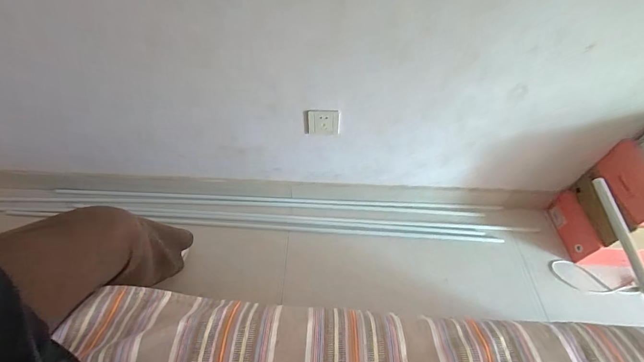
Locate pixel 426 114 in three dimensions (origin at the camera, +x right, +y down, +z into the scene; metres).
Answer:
(0.293, -0.185, 0.870)

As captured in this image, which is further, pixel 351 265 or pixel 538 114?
pixel 351 265

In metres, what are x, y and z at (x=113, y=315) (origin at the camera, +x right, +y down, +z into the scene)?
(-0.278, 0.178, 0.411)

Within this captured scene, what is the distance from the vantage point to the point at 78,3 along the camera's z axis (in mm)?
679

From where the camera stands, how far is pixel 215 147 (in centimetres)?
97.6

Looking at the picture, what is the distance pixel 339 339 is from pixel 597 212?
1.078 metres

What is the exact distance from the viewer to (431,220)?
113.3cm

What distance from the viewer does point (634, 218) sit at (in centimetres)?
87.6

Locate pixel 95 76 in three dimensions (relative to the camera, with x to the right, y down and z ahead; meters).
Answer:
(-0.598, -0.276, 0.816)

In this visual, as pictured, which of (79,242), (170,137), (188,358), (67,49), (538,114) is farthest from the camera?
(170,137)

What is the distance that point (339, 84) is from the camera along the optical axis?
2.656ft

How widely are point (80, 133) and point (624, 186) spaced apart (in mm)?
1666

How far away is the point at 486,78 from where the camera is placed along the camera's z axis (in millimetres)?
787

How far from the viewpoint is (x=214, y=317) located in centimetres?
41.1

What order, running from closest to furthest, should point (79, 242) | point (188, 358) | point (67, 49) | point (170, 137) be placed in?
point (188, 358), point (79, 242), point (67, 49), point (170, 137)

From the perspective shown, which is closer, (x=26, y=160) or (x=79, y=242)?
(x=79, y=242)

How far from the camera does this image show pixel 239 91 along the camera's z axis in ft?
2.732

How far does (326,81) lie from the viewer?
2.642ft

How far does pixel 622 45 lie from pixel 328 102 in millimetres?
681

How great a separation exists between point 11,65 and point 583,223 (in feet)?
5.811

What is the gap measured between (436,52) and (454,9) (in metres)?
0.097

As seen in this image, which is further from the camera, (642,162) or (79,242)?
(642,162)

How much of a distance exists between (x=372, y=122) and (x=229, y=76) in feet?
1.340
